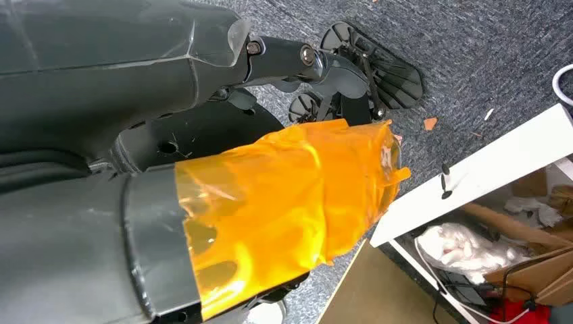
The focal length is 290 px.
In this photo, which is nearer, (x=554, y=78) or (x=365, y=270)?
(x=554, y=78)

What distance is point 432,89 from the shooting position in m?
0.566

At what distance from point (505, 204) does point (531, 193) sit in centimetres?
4.9

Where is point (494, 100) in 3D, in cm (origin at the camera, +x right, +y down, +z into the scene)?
(37.3, -11.6, 51.9)

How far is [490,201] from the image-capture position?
58.5 cm

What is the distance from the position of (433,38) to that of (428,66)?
50 mm

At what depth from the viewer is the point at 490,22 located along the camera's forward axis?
1.558 ft

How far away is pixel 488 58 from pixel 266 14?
0.466 metres

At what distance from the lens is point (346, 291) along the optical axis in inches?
27.57

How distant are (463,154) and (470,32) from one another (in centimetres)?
22.9

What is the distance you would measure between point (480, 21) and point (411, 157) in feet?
0.932

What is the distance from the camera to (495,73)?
501 millimetres

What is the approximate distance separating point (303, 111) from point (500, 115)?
0.404 meters

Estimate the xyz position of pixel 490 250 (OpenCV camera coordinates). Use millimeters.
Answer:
(390, 165, 555)

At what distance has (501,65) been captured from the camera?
49.2cm

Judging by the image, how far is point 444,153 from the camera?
0.610 meters

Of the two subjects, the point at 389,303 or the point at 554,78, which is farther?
the point at 389,303

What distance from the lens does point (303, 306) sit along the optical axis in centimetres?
121.3

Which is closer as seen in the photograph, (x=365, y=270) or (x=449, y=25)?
(x=449, y=25)

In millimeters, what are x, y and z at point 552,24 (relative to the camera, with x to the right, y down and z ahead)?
(402, -212, 439)

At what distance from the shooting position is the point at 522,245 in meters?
0.524
